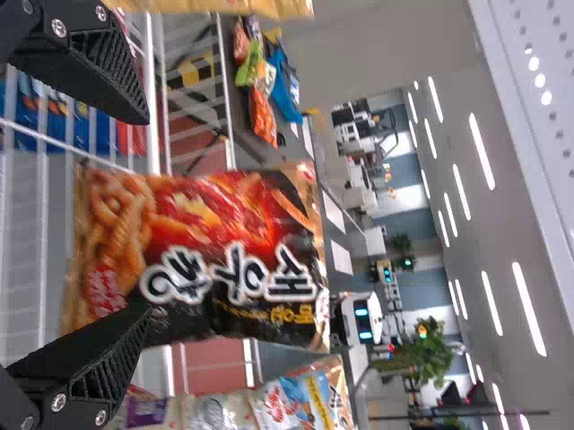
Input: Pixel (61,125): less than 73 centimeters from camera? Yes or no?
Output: Yes.
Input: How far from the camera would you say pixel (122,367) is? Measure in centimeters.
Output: 12.1
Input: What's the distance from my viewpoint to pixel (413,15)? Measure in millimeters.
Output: 1776
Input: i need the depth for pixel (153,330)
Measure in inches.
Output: 9.8
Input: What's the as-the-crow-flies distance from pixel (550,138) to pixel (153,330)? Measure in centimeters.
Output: 32.9
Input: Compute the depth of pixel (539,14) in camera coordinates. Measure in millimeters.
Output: 289
